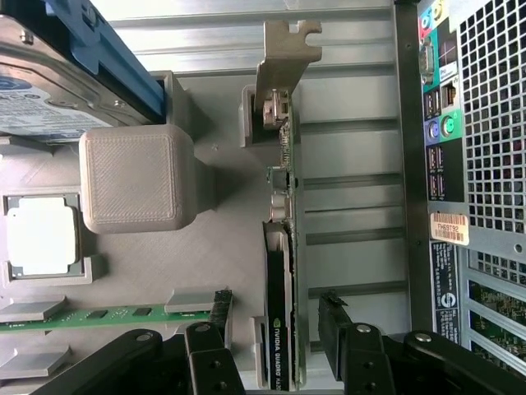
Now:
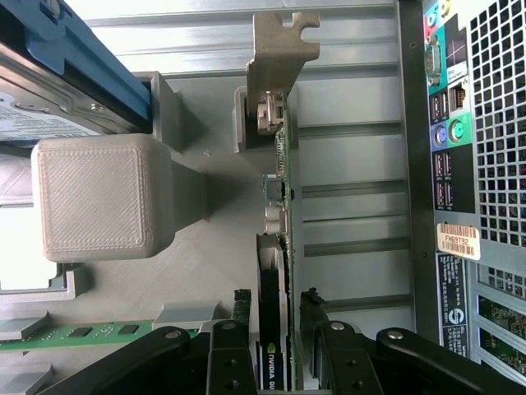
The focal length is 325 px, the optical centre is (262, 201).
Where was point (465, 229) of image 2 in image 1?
[456, 217]
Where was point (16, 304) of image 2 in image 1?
[37, 289]
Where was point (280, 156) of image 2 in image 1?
[285, 149]
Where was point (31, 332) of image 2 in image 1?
[51, 313]
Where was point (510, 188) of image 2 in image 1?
[495, 177]
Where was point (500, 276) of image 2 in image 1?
[488, 260]
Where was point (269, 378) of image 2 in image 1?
[275, 350]
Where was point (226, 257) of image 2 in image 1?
[233, 245]
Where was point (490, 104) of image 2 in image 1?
[477, 101]
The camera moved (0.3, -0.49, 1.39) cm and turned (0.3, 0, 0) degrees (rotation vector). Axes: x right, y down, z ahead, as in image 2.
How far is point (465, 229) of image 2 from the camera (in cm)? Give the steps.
Match in image 1: (456, 217)
Lens distortion: small
Without the rotation = (456, 217) rotated by (-0.3, 0, 0) degrees = (456, 219)
Shift in y = 219 - 229 = -10 px
Pixels from centre = 219 - 201 = 18 px
Depth = (focal length · move down - pixels from centre · move ahead) / shift = (325 · (-0.49) - 18 · 1.39) / (-10) = (-159.25 - 25.02) / (-10) = -184.27 / (-10) = 18.4 cm
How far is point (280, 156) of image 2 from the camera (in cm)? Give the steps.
Match in image 1: (285, 149)
Lens distortion: small
Without the rotation = (285, 149) rotated by (-0.3, 0, 0) degrees = (285, 151)
Shift in x = 285 - 280 = 5 px, too small to triangulate
Estimated depth ≈ 13.8 cm
